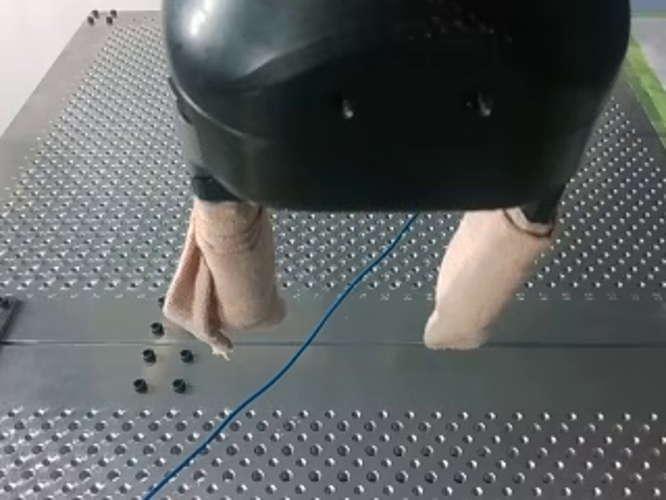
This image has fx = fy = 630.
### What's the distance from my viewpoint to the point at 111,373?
Close to 50.7cm.

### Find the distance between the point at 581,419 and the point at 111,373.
Somewhere around 36.8cm.

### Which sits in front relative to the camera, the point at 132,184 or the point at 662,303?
The point at 662,303, by the look of it.

